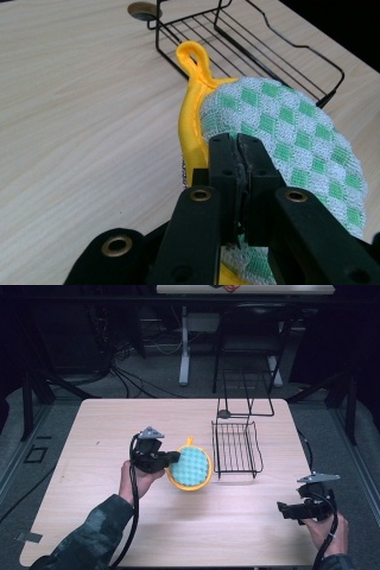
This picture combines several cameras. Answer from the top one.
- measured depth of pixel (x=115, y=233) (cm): 6.4
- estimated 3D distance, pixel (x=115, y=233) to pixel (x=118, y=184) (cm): 17.6
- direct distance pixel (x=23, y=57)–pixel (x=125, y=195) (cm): 20.2
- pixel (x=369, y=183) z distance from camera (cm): 27.4
